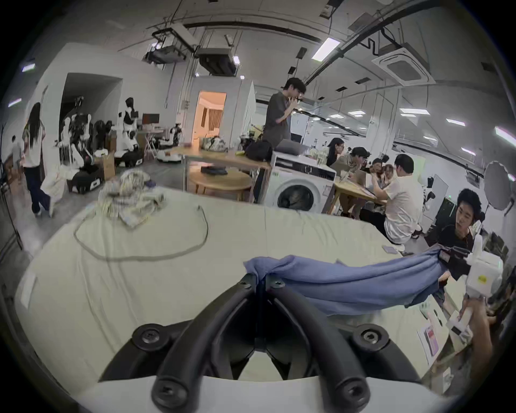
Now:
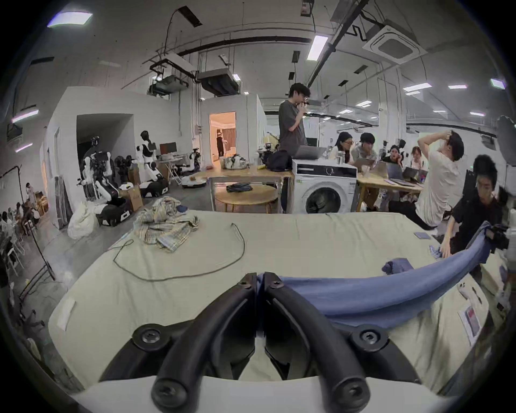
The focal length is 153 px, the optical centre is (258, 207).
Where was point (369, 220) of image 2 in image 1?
[338, 225]
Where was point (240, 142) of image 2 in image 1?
[224, 125]
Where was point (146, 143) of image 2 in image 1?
[129, 110]
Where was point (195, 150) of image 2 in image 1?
[177, 125]
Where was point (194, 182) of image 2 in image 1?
[169, 158]
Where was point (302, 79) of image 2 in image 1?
[301, 76]
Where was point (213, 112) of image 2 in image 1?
[204, 90]
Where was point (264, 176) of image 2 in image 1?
[241, 162]
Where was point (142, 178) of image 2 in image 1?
[118, 147]
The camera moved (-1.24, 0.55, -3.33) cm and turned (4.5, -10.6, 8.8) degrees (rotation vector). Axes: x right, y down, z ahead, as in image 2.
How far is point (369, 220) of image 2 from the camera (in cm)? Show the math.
Same point in image 1: (338, 225)
Lens distortion: too large to triangulate
Depth: about 83.4 cm
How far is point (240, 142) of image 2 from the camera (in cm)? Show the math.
Same point in image 1: (224, 125)
Lens distortion: too large to triangulate
Depth: about 577.6 cm
